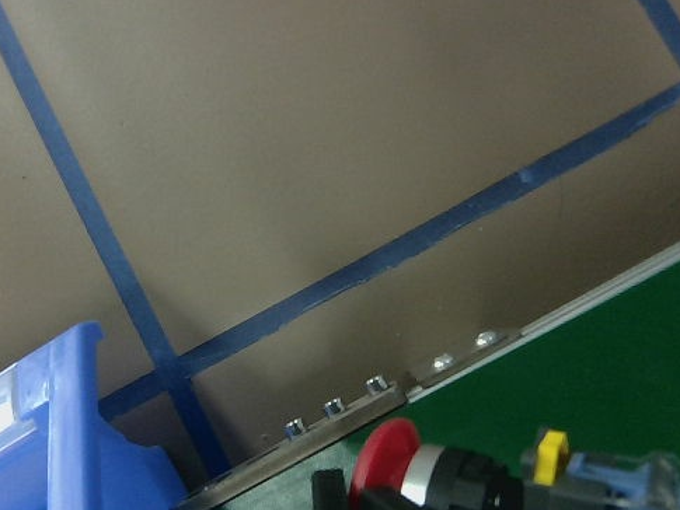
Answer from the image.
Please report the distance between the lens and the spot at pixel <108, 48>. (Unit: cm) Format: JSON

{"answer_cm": 28.8}

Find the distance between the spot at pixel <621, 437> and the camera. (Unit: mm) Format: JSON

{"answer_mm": 189}

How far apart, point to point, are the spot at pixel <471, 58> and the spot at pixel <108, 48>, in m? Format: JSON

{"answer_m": 0.158}

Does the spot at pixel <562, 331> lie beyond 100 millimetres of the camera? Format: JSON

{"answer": true}

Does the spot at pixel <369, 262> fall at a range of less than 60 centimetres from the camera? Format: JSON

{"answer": true}

